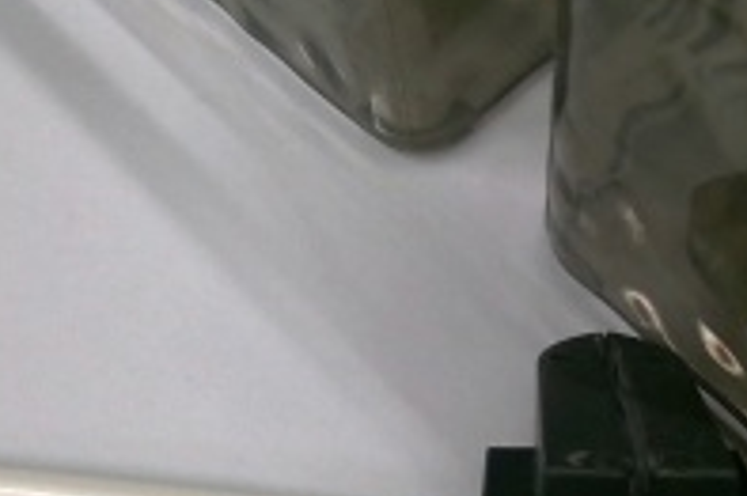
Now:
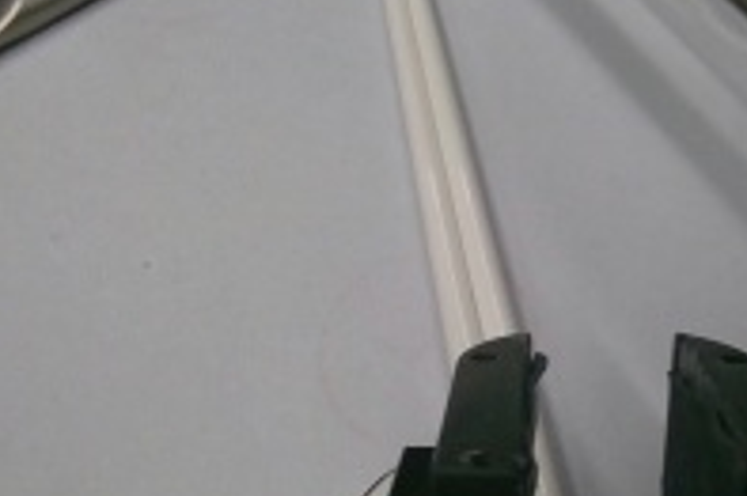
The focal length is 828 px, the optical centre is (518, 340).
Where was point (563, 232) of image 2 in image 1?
out of view
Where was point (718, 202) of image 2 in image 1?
[164, 221]
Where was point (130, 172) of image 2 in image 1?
out of view
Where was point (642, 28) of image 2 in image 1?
[78, 17]
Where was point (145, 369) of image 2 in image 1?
out of view
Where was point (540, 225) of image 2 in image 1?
out of view
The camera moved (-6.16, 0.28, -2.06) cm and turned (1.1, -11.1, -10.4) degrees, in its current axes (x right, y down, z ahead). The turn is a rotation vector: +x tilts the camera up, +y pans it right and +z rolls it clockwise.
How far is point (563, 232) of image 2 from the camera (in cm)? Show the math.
Same point in image 1: out of view, so can't triangulate
Estimated depth ≈ 15.4 cm
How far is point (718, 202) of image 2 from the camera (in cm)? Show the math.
Same point in image 1: (164, 221)
Lens distortion: small
Without the rotation = (164, 221) rotated by (-1.1, 11.1, 10.4) degrees = (365, 199)
Disparity in x = 365 − 718 = -353 px
Pixels from centre = 365 − 518 = -153 px
Depth = (focal length × move right − pixels from centre × move ahead) ÷ disparity = (828 × (-6.16) − (-153) × (-2.06)) ÷ (-353) = (-5100.48 − 315.18) ÷ (-353) = -5415.66 ÷ (-353) = 15.3 cm
